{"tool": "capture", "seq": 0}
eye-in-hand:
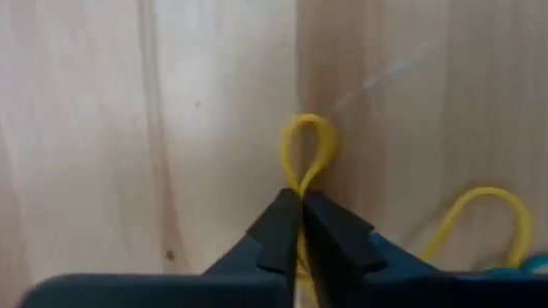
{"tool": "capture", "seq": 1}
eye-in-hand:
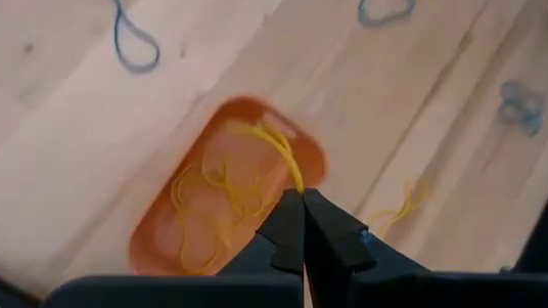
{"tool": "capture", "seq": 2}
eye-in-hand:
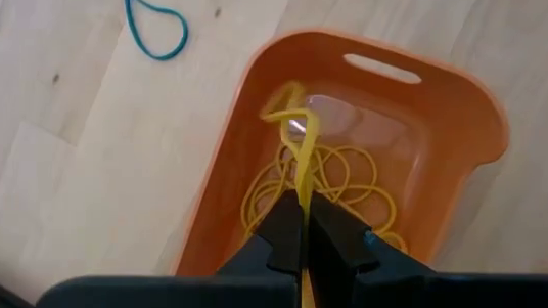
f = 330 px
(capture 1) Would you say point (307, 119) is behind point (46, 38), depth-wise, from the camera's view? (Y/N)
Y

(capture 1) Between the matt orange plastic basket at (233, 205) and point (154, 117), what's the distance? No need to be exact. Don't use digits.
one hundred four millimetres

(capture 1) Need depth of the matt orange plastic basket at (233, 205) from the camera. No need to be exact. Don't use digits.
three hundred one millimetres

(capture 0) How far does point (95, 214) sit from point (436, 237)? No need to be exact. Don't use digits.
one hundred fifteen millimetres

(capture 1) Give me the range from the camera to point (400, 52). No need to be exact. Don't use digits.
three hundred sixty-six millimetres

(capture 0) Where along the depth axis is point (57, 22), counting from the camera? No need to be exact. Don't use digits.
ninety-five millimetres

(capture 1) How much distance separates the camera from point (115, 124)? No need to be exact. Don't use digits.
two hundred seventy-one millimetres

